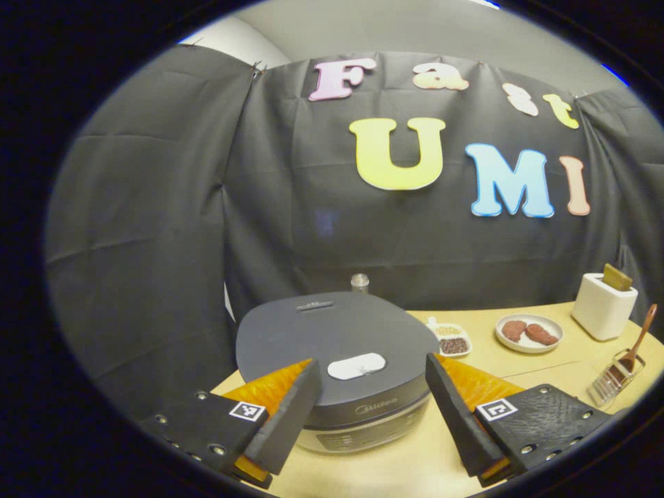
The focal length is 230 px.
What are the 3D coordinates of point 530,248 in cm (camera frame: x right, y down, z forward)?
(68.7, -0.3, 54.2)

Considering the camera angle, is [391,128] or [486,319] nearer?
[486,319]

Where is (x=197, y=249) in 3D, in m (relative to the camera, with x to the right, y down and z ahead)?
(-0.501, 0.000, 0.709)

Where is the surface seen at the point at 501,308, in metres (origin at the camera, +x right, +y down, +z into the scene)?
(0.591, 0.246, 0.592)

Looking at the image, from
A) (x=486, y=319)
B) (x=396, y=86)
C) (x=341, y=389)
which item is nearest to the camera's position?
(x=341, y=389)

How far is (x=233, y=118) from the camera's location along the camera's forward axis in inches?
31.17

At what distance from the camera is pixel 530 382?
0.663ft

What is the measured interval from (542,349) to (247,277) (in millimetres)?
1021

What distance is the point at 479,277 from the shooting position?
2.009 feet

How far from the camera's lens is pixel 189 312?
643 mm

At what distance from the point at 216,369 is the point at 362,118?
4.007 ft

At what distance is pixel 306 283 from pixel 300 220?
264 millimetres

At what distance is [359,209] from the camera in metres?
0.72

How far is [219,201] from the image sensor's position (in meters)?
0.80

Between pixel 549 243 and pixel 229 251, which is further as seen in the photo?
pixel 229 251

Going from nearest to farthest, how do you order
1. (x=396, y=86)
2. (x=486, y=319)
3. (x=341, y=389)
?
(x=341, y=389) < (x=486, y=319) < (x=396, y=86)

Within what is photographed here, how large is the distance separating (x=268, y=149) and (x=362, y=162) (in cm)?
38.7

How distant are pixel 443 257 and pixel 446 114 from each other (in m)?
0.61

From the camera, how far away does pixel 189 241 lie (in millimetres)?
680

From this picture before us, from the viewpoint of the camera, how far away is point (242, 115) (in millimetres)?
812

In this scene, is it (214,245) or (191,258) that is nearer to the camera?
(191,258)

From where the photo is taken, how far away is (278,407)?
8.0cm

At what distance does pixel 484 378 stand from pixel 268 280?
0.87 meters
